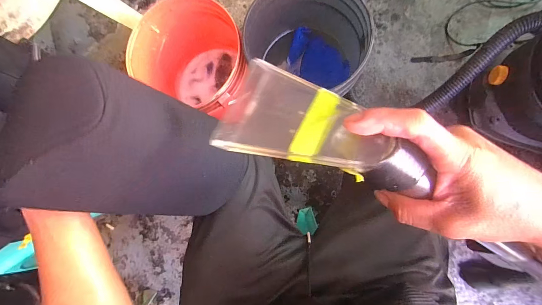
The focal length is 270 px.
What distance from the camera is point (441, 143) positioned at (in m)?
0.179

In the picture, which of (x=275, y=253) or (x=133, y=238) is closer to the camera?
(x=275, y=253)

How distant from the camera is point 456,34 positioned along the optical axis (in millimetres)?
967

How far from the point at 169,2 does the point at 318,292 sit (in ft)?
2.491

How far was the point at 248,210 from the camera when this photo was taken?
433 millimetres

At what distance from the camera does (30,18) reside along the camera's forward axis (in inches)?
26.95

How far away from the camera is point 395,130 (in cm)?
17.9

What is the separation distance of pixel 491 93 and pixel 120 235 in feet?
4.558

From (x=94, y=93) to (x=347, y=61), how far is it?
71.3cm

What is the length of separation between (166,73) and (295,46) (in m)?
0.415

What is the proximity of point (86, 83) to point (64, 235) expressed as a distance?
0.196 m

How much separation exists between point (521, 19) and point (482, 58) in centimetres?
9.3

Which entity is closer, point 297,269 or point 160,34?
point 297,269

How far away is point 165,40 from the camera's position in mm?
790

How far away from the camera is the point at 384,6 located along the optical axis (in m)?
1.005

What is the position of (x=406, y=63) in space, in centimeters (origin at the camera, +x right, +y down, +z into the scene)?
(49.9, -32.7, 97.8)

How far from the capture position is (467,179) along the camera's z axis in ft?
0.601

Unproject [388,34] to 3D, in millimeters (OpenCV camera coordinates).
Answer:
(436, -440, 992)

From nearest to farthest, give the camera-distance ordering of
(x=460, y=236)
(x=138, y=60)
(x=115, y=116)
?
(x=460, y=236), (x=115, y=116), (x=138, y=60)

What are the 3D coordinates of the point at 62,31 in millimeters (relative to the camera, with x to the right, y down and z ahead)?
(-894, -516, 1143)

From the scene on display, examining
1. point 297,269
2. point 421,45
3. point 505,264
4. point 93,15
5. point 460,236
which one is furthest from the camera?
point 93,15

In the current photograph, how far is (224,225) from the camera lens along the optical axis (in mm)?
420

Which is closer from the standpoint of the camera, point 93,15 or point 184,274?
point 184,274
